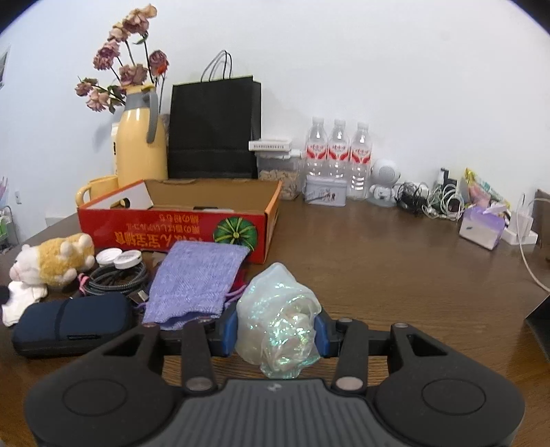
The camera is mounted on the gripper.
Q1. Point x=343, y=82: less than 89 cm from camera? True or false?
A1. true

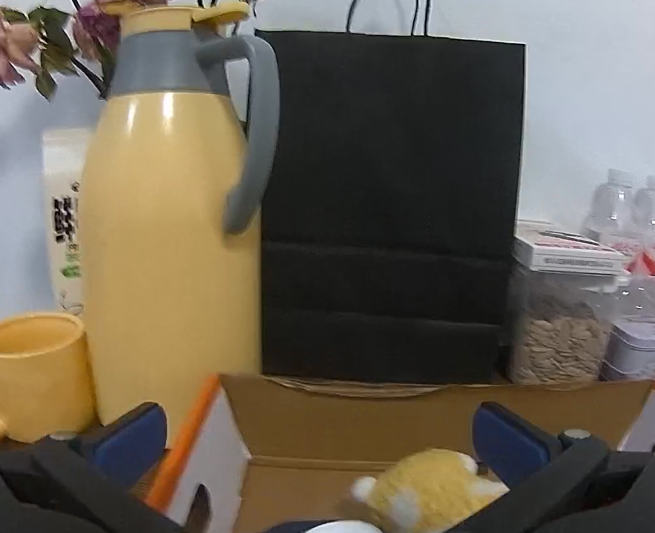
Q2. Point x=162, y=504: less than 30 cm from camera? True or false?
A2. true

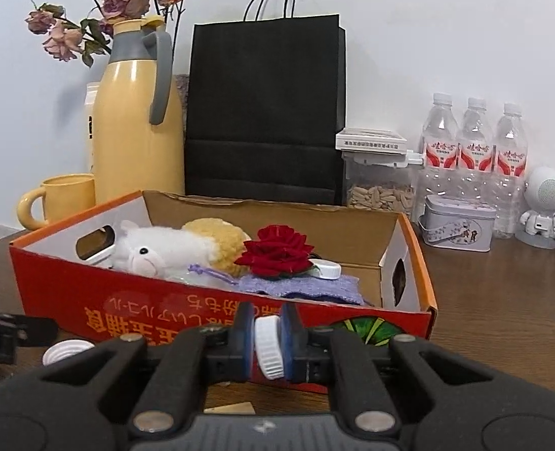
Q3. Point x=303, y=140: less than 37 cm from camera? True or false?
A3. false

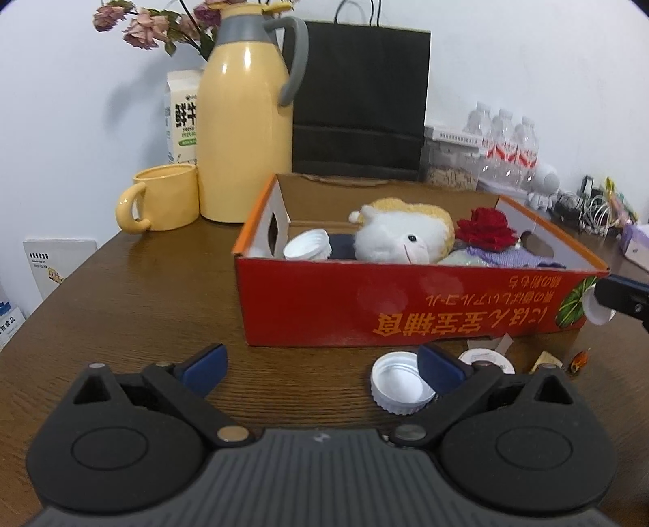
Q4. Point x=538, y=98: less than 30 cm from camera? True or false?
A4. false

